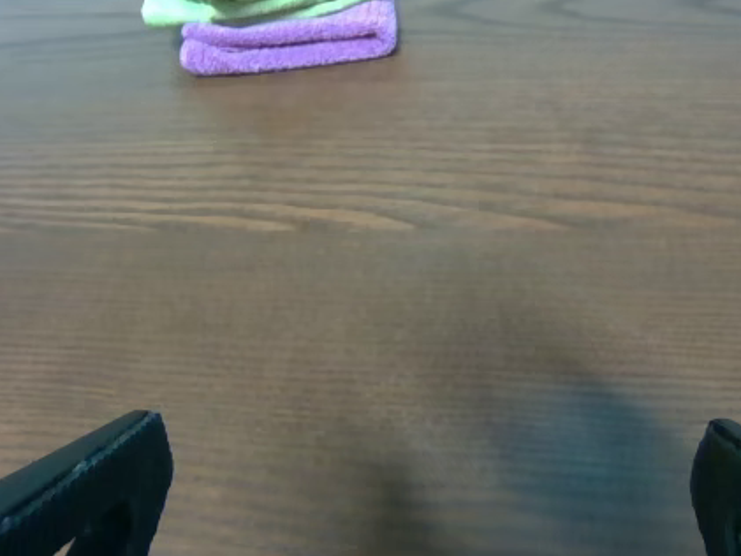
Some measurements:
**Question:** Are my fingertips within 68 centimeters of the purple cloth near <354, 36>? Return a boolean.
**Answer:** true

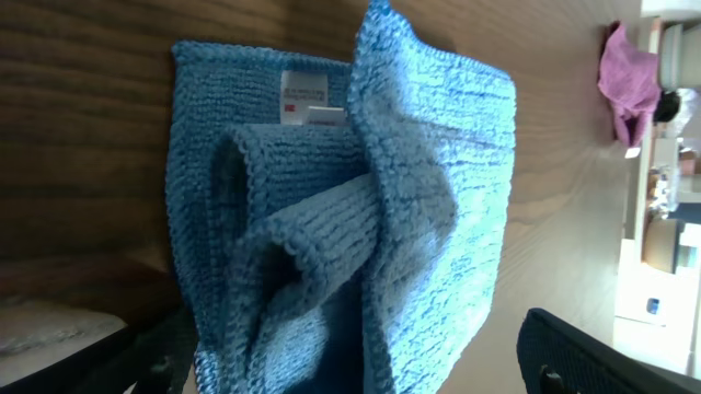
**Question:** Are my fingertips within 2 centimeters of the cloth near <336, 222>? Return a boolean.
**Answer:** false

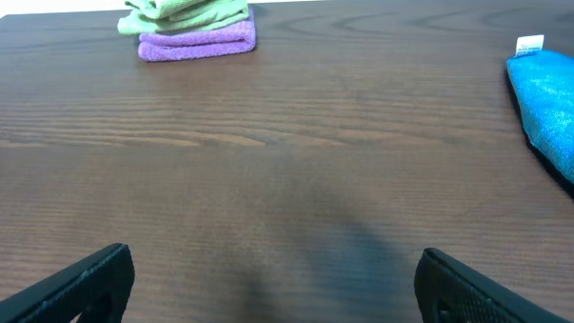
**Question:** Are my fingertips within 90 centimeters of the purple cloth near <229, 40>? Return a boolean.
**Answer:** true

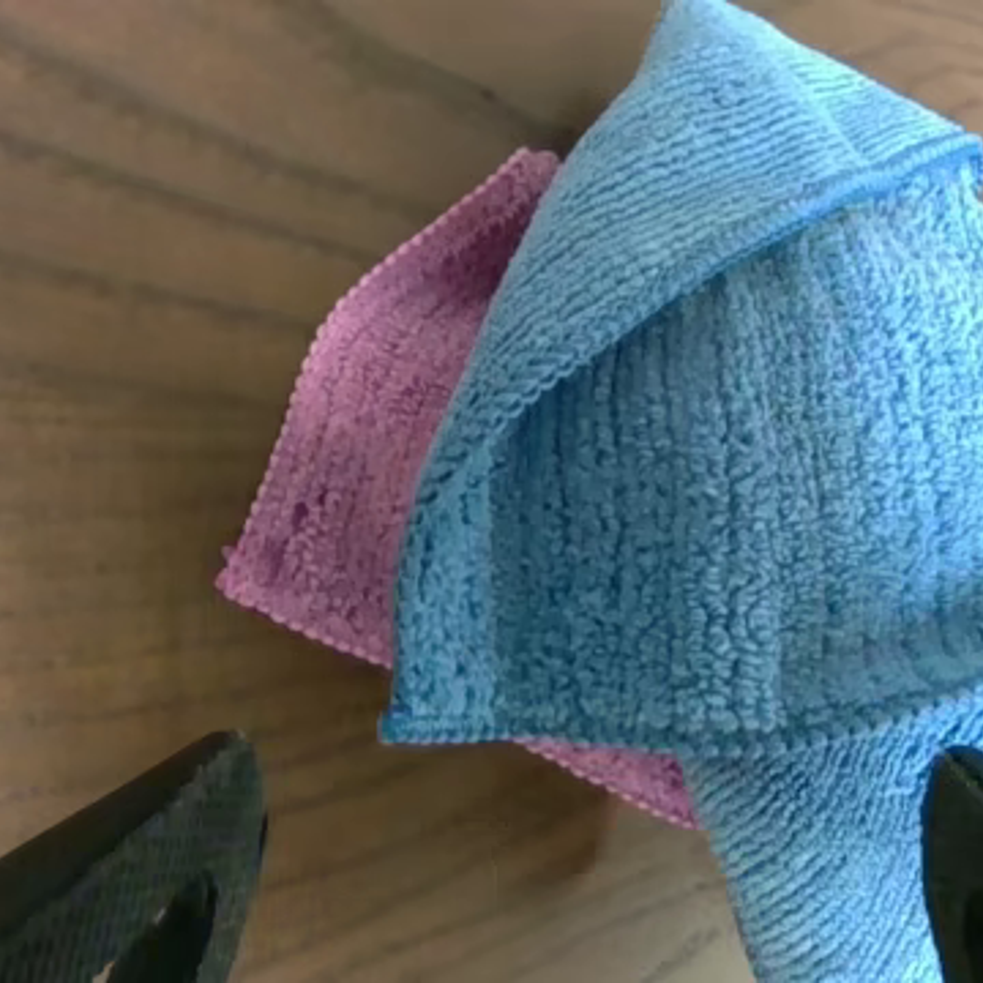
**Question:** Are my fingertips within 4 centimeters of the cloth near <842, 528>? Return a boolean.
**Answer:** false

